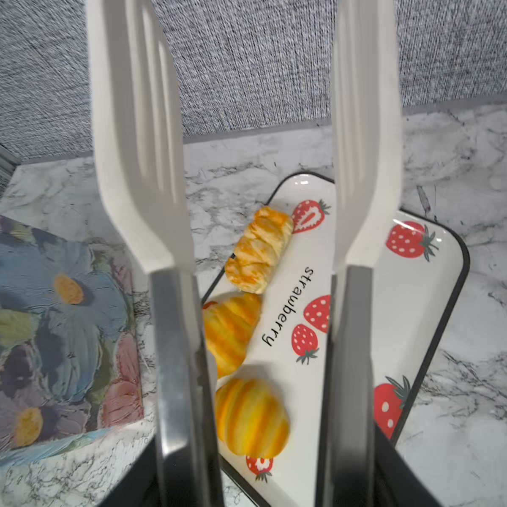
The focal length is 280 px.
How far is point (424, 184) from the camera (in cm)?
39.9
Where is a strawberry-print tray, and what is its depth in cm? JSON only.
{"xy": [423, 265], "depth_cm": 35.2}
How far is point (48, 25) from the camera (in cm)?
42.3
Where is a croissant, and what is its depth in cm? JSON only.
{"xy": [265, 238], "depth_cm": 36.2}
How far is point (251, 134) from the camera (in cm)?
51.6
